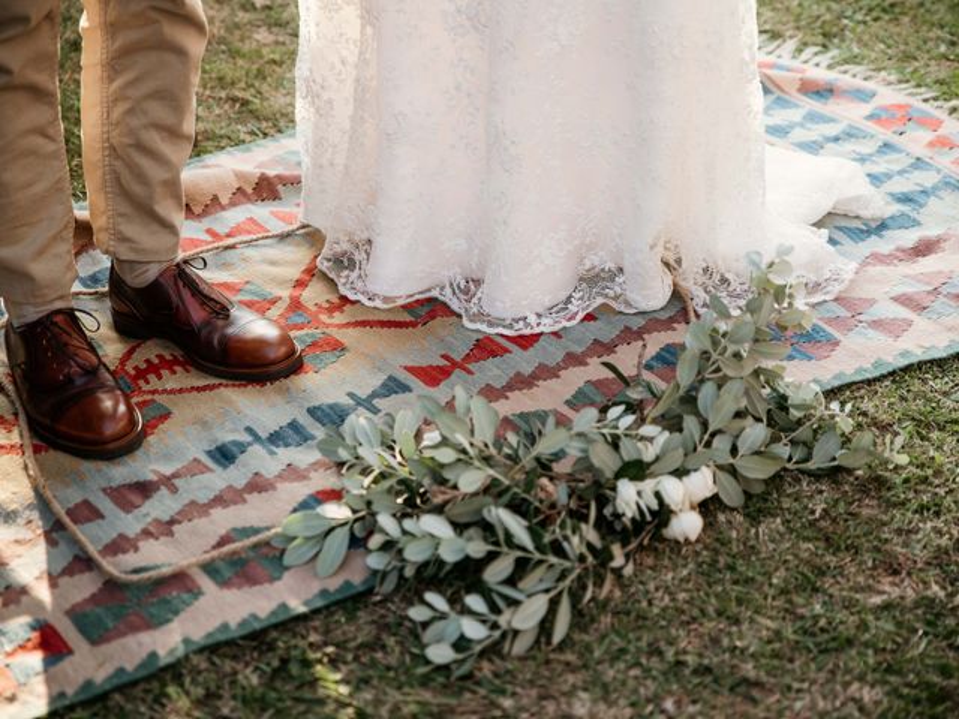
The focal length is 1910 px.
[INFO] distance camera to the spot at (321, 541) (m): 2.2
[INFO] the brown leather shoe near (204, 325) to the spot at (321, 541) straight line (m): 0.4
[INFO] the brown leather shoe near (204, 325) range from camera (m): 2.5
